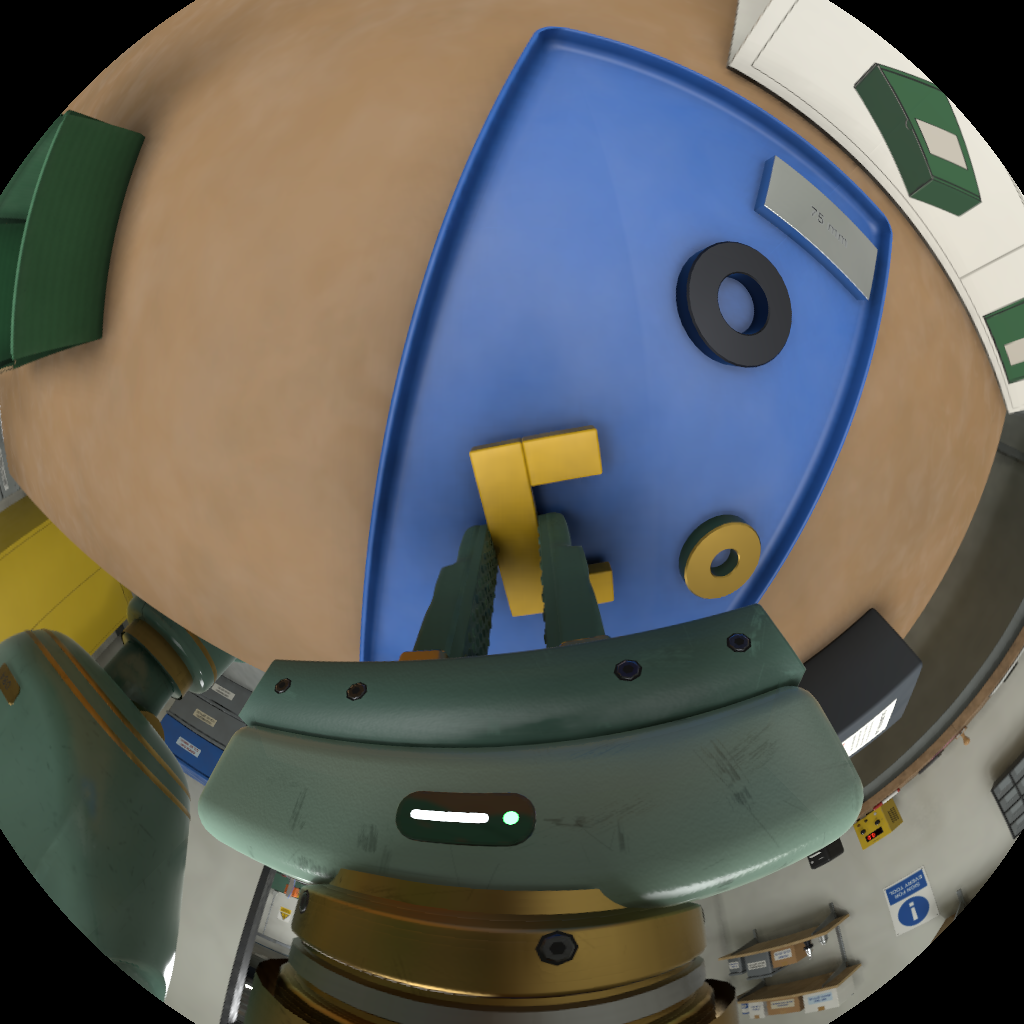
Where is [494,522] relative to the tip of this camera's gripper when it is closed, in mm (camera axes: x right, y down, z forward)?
(-9, -8, -8)

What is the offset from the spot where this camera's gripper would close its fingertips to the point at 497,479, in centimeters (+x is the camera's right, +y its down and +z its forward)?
(-0.8, -2.4, -1.6)

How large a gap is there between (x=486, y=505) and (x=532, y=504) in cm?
1.8

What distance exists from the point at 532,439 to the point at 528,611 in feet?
0.259

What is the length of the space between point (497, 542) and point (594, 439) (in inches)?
2.22

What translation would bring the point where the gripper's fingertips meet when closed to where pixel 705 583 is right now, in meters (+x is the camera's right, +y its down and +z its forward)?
(0.092, 0.023, 0.006)

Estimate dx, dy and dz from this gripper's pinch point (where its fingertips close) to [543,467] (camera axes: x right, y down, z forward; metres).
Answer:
(0.009, -0.028, -0.019)

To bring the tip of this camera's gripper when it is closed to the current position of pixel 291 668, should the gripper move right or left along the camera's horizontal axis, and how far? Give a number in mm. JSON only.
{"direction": "left", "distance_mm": 53}

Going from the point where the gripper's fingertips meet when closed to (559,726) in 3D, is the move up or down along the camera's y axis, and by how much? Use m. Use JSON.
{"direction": "down", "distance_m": 0.020}

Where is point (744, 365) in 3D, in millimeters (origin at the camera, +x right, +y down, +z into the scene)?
(91, -57, 113)

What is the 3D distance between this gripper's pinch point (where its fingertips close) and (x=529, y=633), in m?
0.063

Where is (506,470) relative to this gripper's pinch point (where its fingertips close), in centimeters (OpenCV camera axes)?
(-0.4, -2.7, -1.8)

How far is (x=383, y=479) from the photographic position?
139 millimetres

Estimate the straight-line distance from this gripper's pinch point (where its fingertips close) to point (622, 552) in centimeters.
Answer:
5.1

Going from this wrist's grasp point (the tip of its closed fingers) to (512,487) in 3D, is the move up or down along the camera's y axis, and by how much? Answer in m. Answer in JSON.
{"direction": "up", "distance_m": 0.021}

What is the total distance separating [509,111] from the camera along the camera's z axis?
0.265 feet

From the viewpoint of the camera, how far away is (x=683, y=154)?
0.085 metres

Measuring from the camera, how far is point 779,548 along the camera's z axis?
0.505ft

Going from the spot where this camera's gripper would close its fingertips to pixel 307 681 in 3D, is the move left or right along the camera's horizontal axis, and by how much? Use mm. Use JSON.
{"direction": "left", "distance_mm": 46}

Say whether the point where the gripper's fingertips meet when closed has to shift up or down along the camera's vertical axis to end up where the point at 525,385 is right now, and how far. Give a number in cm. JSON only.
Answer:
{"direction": "up", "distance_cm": 6.0}
